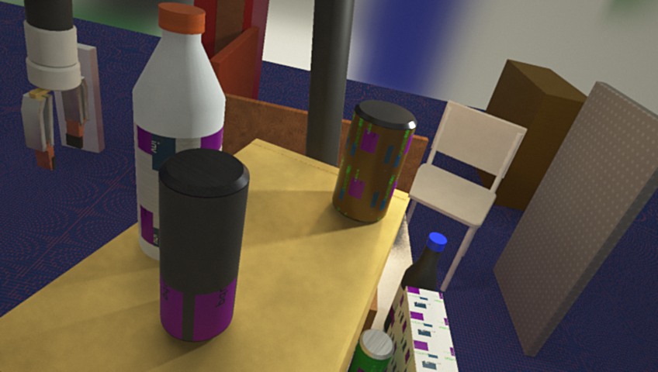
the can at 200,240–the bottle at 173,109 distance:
3.9 inches
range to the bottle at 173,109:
11.4 inches
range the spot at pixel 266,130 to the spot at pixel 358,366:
28.3 inches
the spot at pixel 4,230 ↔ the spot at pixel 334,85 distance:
83.4 inches
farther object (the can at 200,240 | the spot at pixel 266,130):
the spot at pixel 266,130
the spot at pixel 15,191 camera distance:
88.0 inches
